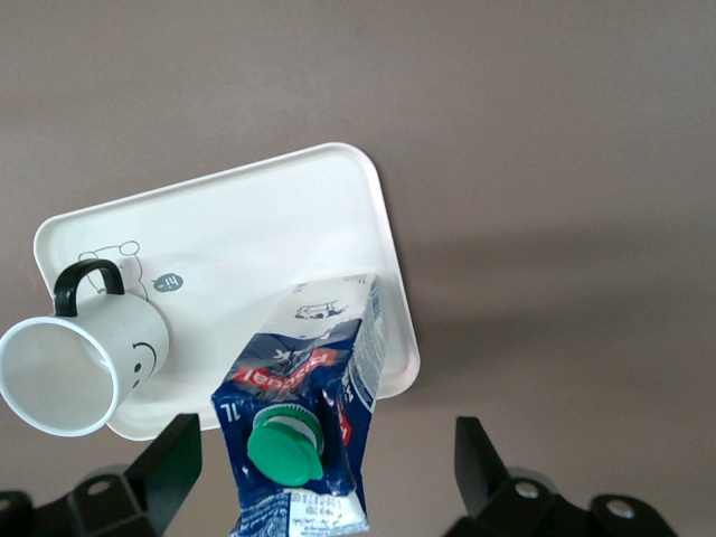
Find the distance between the cup @ [90, 358] and the camera.

377mm

Please verify whether the lens is less than 80mm from the carton @ [302, 415]. Return a boolean.

false

depth from camera for pixel [640, 273]

349mm

Estimate how far from the lens pixel [540, 397] is.

380mm

What distance is pixel [442, 320] from the camera at?

371mm

